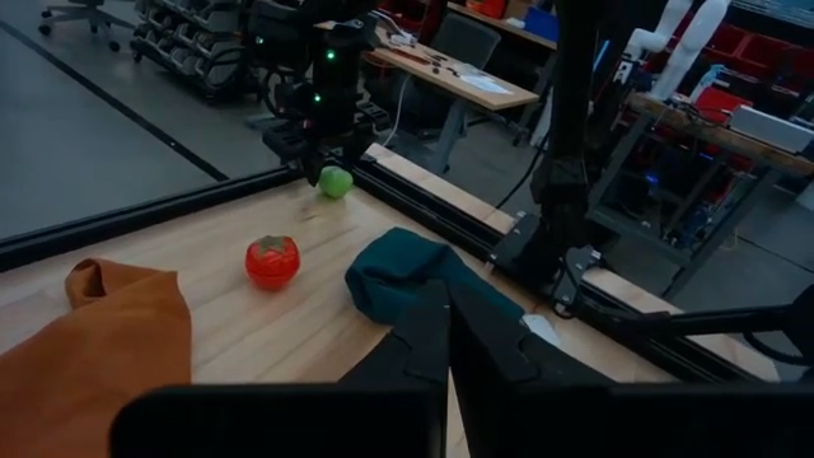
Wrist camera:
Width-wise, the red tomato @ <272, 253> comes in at 0.052 m.
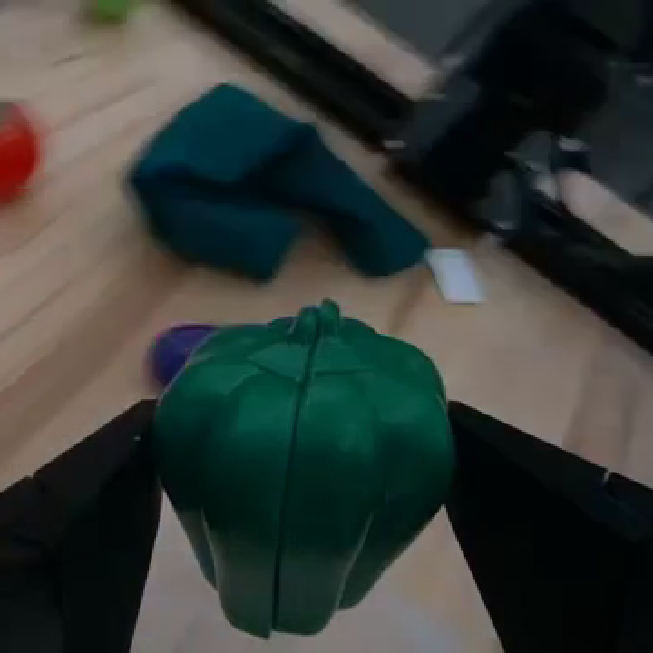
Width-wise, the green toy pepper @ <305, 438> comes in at 0.045 m.
